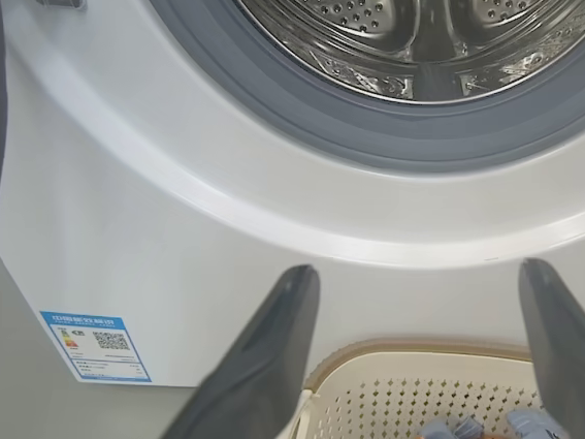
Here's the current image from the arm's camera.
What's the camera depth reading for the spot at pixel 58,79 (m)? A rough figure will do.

0.32

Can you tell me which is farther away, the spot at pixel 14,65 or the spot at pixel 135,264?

spot at pixel 135,264

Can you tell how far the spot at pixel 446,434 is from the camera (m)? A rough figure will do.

0.44

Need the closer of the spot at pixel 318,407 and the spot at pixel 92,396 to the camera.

spot at pixel 318,407

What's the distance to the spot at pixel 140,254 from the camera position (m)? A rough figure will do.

0.40

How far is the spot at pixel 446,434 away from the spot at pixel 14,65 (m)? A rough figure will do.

0.41

